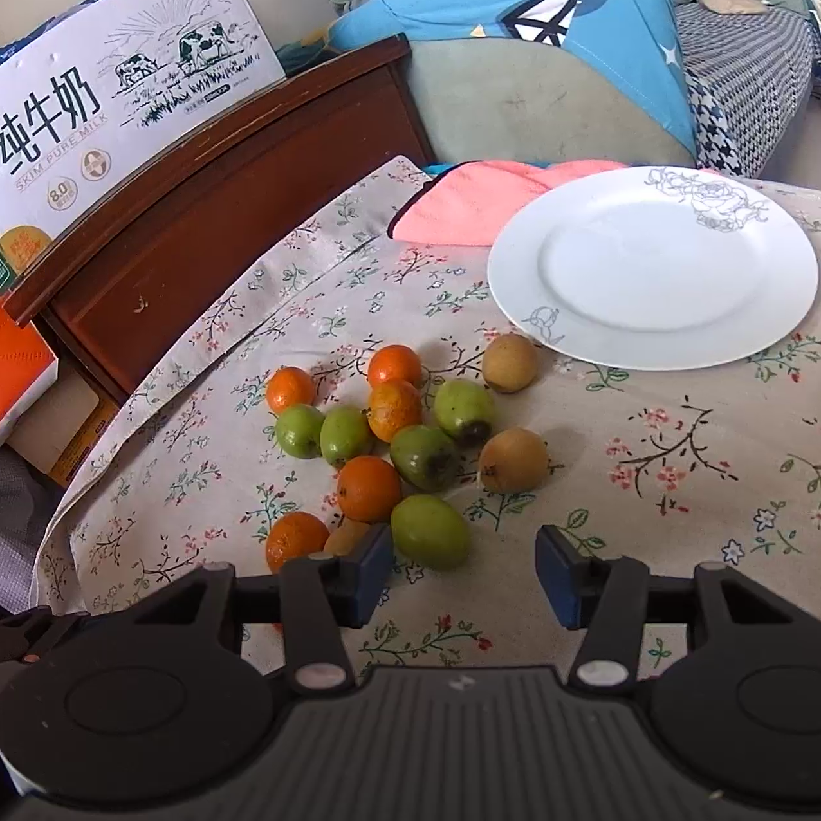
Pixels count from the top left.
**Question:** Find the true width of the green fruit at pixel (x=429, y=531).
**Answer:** approximately 3.4 cm

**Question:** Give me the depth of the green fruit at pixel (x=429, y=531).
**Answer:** approximately 18.0 cm

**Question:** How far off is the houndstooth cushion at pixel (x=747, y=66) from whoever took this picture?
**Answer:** approximately 50.4 cm

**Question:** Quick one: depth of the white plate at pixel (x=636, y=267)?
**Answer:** approximately 26.2 cm

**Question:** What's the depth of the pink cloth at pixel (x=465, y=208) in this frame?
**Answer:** approximately 35.4 cm

